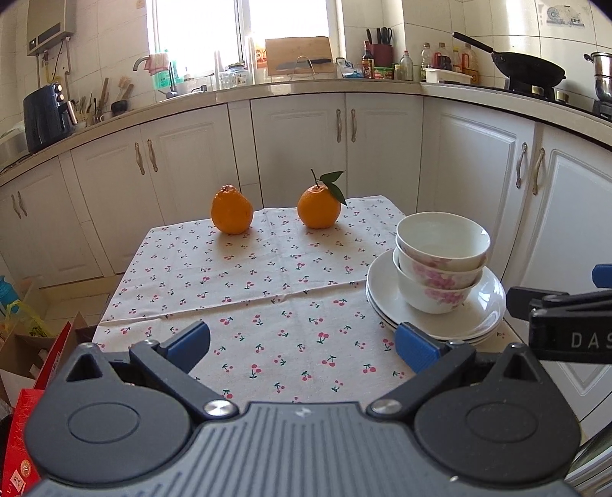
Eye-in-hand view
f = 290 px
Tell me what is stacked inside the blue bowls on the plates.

The bowls are white with pink floral patterns, not blue; they're stacked in one another.

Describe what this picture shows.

A robot gripper faces a small table in a kitchen, set with a cherry-print cloth, two orange fruits and a stack of bowls on plates, with white cabinets and a cluttered counter behind it.

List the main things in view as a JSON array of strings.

["robot gripper", "table with cherry-print cloth", "two orange fruits", "stacked bowls", "white plates", "white cabinets", "countertop", "black frying pan", "cutting board", "knives", "bottles", "faucet", "window", "black appliance"]

I want to know how far the spot at pixel (x=110, y=199) is from the camera.

1040 millimetres

